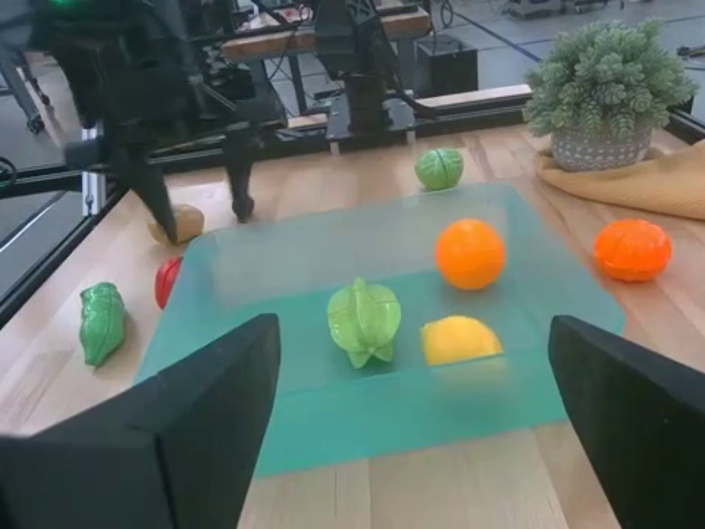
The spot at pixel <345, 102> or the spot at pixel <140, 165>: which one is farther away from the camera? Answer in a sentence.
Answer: The spot at pixel <345, 102> is further away.
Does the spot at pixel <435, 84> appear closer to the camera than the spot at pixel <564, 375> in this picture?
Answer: no
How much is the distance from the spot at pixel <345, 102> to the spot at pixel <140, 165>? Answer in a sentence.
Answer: My estimate is 0.389 meters.
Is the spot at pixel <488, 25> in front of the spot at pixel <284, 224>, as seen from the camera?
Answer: no
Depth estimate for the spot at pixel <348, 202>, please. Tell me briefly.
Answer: Looks like 0.534 meters.
